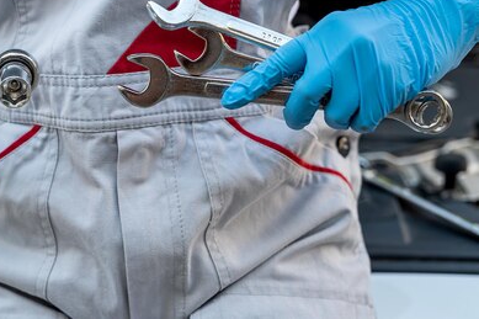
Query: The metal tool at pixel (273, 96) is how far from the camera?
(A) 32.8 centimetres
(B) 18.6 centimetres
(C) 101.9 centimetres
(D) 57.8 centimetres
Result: (C)
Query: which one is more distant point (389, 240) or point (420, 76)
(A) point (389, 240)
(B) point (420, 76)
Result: (A)
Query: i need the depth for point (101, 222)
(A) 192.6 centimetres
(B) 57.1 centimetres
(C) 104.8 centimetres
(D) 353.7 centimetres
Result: (C)
